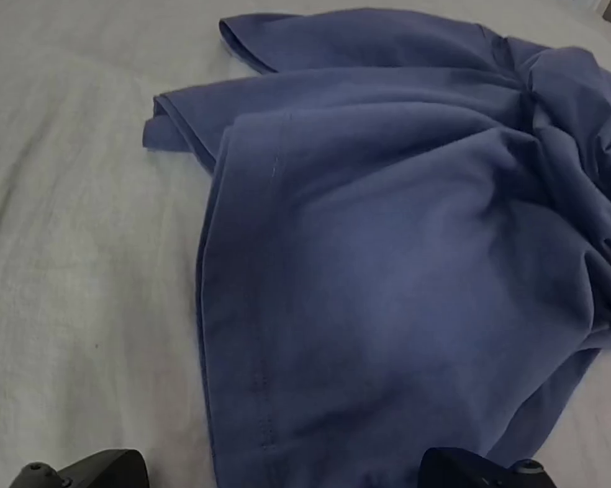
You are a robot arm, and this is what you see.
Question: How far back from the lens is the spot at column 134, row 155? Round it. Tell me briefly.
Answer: About 15 centimeters from the camera.

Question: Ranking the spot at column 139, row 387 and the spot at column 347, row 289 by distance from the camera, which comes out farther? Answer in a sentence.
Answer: That would be the spot at column 347, row 289.

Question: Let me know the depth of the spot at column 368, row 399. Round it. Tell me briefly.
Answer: Around 13 centimeters.

